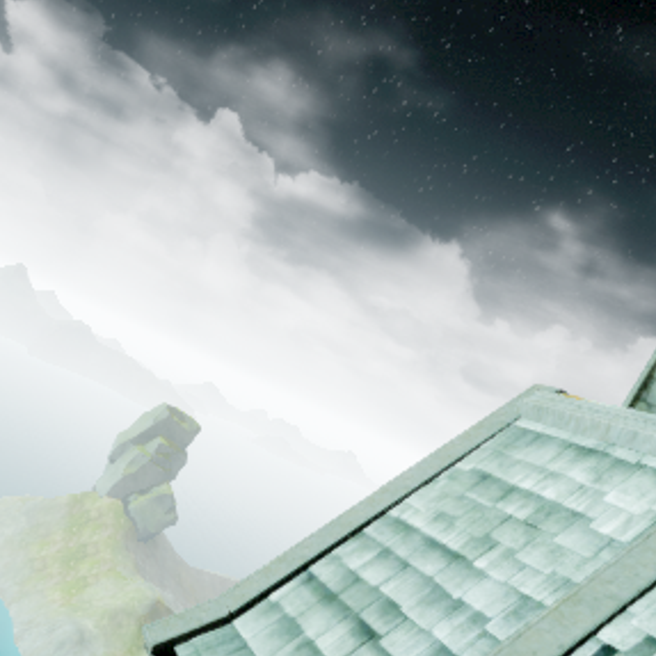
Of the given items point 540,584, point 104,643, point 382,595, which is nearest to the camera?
point 540,584

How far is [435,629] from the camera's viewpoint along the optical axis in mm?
8821

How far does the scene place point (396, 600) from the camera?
9524 millimetres

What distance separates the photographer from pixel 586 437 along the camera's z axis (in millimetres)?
11224

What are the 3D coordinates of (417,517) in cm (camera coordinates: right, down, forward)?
(122, 284, 1100)

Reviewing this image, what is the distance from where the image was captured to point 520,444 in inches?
462

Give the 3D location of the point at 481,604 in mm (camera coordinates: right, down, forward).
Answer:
(1738, 3315, 8923)

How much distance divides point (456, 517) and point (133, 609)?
72.2 metres

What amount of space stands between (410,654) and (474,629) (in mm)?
788

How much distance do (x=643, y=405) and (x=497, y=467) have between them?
272cm

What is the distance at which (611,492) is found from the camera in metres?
9.91

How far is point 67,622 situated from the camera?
229 feet

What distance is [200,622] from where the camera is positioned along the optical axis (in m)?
10.2

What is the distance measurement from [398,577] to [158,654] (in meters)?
3.55

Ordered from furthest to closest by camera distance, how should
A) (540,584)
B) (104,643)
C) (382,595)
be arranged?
(104,643) > (382,595) > (540,584)

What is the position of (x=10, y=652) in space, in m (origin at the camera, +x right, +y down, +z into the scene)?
(-31.52, 32.22, 67.11)

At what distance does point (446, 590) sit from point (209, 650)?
3328mm

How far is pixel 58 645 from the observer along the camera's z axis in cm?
6651

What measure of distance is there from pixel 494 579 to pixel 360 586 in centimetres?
185

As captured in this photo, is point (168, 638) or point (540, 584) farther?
point (168, 638)

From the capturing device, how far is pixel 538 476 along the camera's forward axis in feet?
35.5

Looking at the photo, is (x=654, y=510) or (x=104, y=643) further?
(x=104, y=643)
